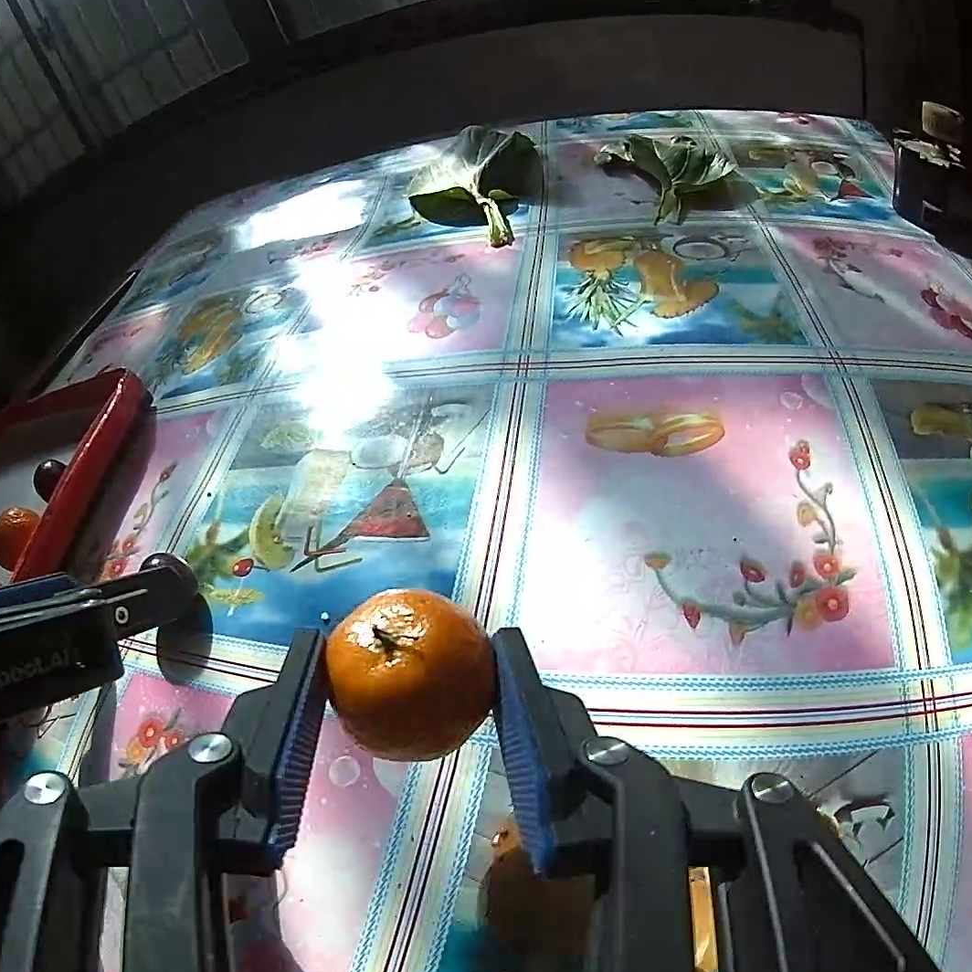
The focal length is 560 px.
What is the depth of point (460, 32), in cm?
86.7
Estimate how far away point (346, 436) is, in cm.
24.2
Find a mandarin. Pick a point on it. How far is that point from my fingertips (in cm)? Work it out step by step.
Where the fingertips would meet: pixel (409, 659), depth ≈ 12.9 cm
Mandarin: pixel (409, 673), depth ≈ 10.2 cm
Forward = object depth − fingertip depth = 10.2 − 12.9 = -2.7 cm
Right of the fingertips ≈ 0.0 cm
Down from the fingertips ≈ -0.5 cm
Total distance = √(forward² + right² + down²) = √((-2.7)² + 0.0² + (-0.5)²) = 2.7 cm
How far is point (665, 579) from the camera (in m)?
0.16
